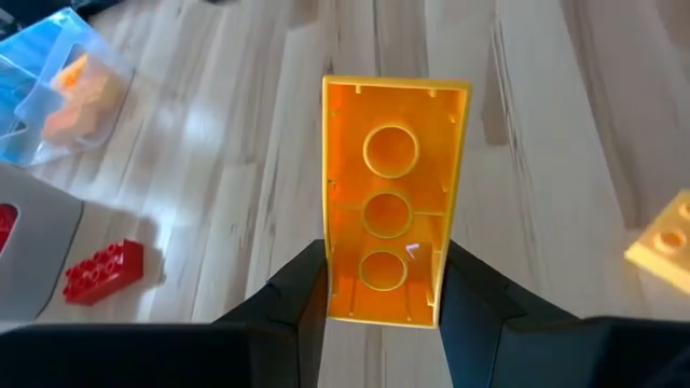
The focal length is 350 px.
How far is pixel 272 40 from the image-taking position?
1.108 feet

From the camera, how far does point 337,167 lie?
83 mm

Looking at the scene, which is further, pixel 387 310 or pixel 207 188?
pixel 207 188

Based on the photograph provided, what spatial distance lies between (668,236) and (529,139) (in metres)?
0.078

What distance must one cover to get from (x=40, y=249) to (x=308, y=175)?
0.263m

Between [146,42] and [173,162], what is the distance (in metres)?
0.234

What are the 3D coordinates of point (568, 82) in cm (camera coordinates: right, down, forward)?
(12.7, -6.6, 19.9)

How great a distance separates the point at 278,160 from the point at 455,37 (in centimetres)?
15.7

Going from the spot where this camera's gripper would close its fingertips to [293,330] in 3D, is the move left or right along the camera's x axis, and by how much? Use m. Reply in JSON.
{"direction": "left", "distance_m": 0.019}

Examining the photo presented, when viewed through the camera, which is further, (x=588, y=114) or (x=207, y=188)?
(x=207, y=188)

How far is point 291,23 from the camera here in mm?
335

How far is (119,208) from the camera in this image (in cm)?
33.5

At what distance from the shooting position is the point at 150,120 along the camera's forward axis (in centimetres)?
37.4

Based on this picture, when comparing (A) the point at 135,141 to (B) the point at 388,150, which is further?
(A) the point at 135,141

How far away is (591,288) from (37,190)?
430 mm

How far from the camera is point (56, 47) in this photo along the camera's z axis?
41.3 cm

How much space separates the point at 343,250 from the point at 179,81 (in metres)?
0.371

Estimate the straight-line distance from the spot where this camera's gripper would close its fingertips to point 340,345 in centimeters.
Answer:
10.9

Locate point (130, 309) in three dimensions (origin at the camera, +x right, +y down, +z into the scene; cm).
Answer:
(-17.3, 9.0, 27.6)

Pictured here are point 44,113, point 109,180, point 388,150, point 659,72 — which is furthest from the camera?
point 44,113

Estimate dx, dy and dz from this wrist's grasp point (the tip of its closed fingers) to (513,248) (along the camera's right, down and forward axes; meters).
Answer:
(0.075, 0.007, 0.068)

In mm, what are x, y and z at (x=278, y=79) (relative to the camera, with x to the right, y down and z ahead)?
(-61, -105, 311)

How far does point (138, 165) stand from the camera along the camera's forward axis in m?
0.350

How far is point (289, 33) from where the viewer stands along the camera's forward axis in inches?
12.98

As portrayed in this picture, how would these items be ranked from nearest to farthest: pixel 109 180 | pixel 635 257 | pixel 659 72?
pixel 635 257 → pixel 659 72 → pixel 109 180

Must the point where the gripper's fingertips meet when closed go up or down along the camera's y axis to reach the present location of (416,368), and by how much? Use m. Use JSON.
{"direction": "down", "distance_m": 0.067}

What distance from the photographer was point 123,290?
288 millimetres
